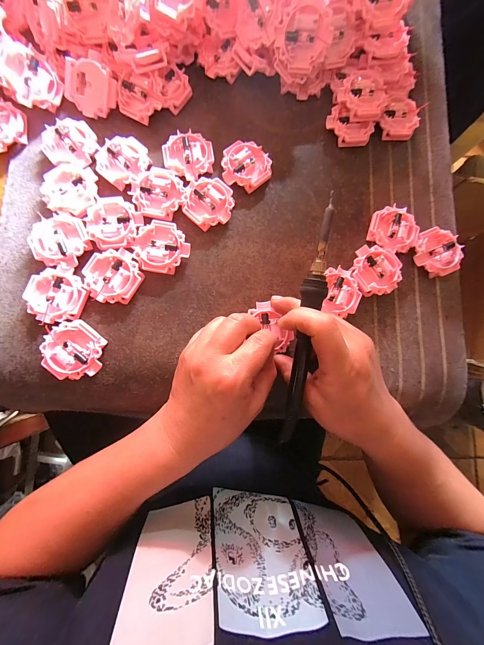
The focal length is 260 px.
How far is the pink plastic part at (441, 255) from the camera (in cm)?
28.6
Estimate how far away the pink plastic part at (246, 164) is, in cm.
28.2
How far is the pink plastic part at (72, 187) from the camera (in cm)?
26.4
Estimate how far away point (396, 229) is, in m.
0.279
